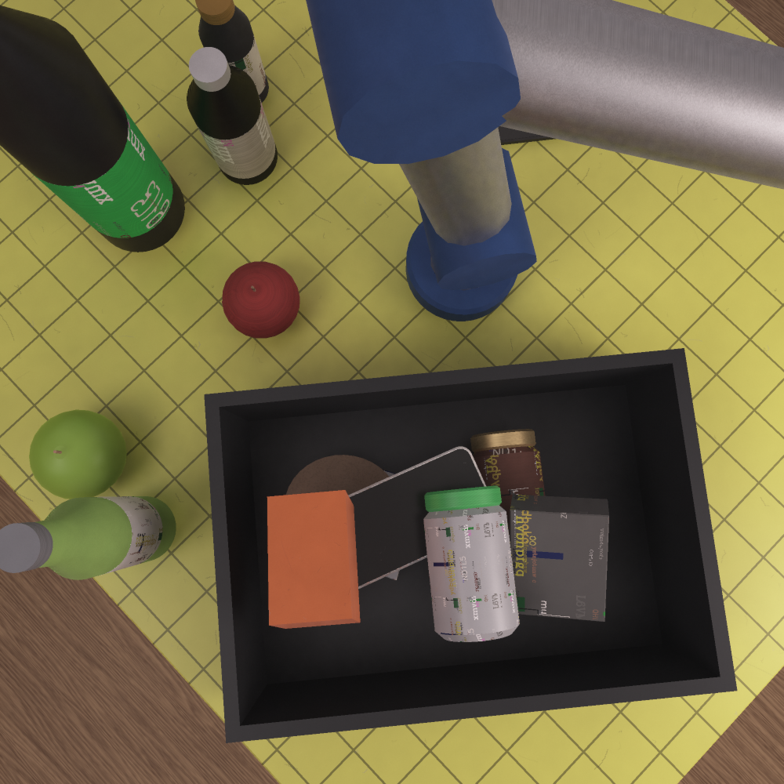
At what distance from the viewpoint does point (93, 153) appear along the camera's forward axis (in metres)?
0.529

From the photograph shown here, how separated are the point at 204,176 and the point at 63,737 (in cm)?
114.9

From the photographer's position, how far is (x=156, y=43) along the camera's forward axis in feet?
2.426

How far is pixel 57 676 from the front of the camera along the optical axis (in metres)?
1.370

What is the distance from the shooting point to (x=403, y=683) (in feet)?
2.000

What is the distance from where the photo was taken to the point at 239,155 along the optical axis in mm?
657

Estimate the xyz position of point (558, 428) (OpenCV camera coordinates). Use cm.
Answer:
(15.7, 3.4, 68.3)

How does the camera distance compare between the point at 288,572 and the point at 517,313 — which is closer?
the point at 288,572

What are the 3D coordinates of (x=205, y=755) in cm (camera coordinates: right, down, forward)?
(-34.6, 67.5, 135.0)

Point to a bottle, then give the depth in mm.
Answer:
(230,117), 603 mm

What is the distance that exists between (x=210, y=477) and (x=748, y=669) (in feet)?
1.661

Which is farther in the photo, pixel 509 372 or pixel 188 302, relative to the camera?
pixel 188 302

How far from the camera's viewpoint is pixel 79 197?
0.578 meters

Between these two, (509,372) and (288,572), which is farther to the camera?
(509,372)

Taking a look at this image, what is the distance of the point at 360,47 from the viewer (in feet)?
0.926

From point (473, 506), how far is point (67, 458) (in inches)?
13.42

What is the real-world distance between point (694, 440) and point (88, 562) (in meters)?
0.459

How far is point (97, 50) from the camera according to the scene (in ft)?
2.423
